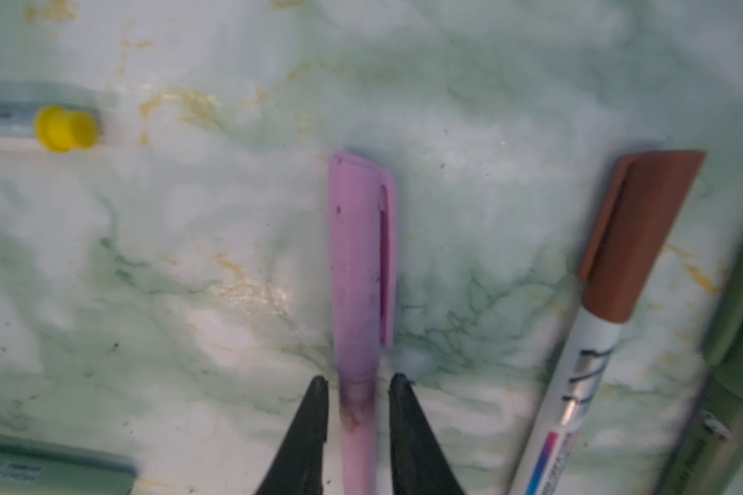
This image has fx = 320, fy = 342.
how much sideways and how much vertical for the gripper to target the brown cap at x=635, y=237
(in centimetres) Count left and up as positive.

-7, 5

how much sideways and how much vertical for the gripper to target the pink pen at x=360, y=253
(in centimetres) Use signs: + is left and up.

0, 4

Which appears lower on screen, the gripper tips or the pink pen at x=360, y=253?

the gripper tips

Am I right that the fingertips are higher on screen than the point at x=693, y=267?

no

